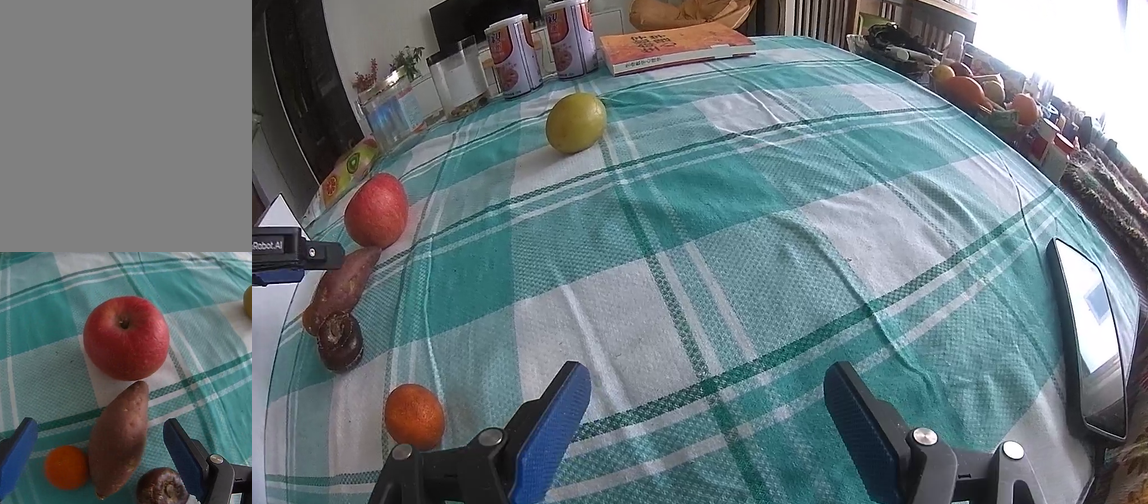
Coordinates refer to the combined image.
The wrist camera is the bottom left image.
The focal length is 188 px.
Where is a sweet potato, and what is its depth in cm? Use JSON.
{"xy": [120, 442], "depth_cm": 10.0}
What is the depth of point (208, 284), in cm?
21.1
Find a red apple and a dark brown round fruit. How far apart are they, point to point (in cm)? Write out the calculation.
Red apple: pixel (126, 337), depth ≈ 12.0 cm
Dark brown round fruit: pixel (161, 494), depth ≈ 10.4 cm
Difference in the image plane ≈ 10.9 cm
Depth difference = 12.0 − 10.4 = 1.6 cm
Distance = √(difference in the image plane² + depth difference²) = √(10.9² + 1.6²) = 11.0 cm
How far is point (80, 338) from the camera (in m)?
0.183
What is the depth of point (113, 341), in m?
0.122
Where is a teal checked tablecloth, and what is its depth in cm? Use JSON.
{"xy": [209, 338], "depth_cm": 17.6}
